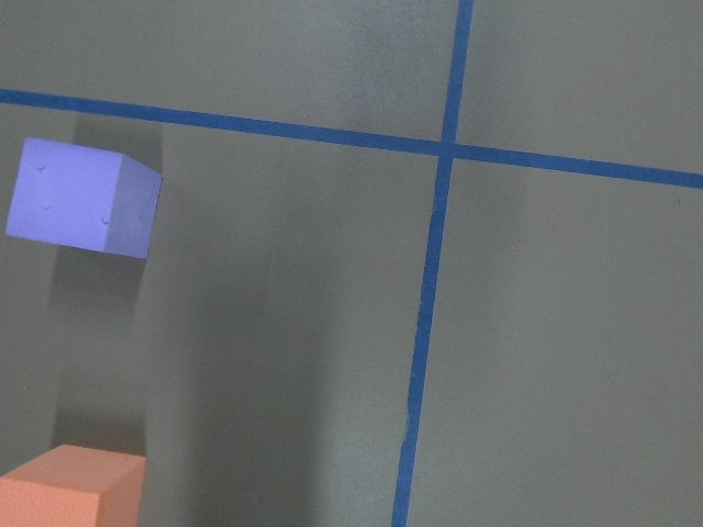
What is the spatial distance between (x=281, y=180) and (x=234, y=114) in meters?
0.059

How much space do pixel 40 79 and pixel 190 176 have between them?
0.436 ft

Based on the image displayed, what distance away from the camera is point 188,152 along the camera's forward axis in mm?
363

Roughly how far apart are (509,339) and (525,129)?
149 mm

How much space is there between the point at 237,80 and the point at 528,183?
0.220 m

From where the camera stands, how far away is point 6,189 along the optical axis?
36.3 centimetres

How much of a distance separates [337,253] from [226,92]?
0.461 ft

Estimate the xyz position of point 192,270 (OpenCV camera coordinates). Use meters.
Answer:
(-0.112, 0.006, 0.358)

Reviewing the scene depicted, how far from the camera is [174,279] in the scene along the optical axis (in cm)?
35.8

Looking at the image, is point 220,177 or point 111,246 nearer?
point 111,246

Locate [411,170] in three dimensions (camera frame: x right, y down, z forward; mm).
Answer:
(42, -64, 359)

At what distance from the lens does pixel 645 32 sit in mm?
361

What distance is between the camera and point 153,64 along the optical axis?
36.6cm

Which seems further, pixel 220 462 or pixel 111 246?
pixel 220 462

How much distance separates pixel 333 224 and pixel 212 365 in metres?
0.130

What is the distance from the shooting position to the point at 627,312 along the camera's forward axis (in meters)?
0.352

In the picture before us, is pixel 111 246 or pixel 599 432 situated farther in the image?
pixel 599 432

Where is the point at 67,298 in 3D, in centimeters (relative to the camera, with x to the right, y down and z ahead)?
(-20.1, 2.6, 35.8)

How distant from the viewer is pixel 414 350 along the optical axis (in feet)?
1.158

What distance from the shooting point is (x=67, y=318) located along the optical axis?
358 millimetres

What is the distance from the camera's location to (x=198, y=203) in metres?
0.360
